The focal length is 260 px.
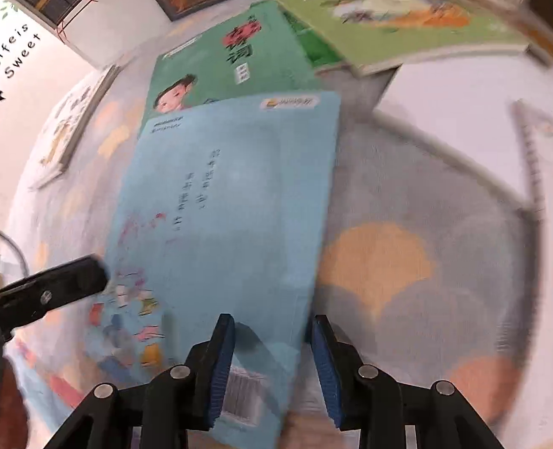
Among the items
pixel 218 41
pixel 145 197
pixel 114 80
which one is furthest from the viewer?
pixel 114 80

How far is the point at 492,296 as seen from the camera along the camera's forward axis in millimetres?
94

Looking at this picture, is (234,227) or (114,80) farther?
(114,80)

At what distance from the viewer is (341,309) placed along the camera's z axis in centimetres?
12.1

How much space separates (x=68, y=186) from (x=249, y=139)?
0.276 metres

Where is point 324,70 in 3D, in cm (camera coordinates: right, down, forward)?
(3.6, -11.7, 17.1)

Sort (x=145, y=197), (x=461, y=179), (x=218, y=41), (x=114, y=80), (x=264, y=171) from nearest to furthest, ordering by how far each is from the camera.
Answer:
(x=461, y=179) → (x=264, y=171) → (x=145, y=197) → (x=218, y=41) → (x=114, y=80)

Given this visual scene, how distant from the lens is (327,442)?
99 millimetres

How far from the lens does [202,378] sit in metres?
0.070

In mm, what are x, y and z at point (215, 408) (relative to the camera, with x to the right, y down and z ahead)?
(-19, 57, 66)

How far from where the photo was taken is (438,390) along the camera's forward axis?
0.193ft

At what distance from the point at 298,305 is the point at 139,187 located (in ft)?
0.530

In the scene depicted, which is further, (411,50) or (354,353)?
(411,50)

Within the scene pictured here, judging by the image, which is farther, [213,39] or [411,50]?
[213,39]

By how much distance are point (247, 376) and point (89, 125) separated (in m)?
0.403

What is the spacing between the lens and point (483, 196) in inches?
4.28

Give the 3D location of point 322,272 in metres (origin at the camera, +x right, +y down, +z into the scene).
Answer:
(0.023, 0.024, 0.130)

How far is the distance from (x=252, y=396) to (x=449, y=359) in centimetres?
10.4

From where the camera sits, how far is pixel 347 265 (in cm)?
12.7

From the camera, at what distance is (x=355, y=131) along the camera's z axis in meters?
0.148

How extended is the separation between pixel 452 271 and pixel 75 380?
0.320m

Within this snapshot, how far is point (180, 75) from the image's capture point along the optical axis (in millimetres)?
234

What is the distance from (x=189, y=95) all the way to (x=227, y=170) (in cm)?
11.0
